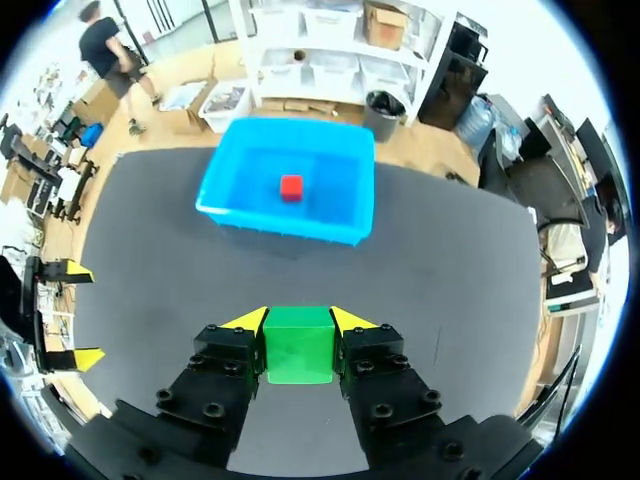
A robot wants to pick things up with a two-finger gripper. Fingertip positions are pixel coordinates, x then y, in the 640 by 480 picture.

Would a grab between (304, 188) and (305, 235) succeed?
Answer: No

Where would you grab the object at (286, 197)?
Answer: [[276, 193], [310, 193]]

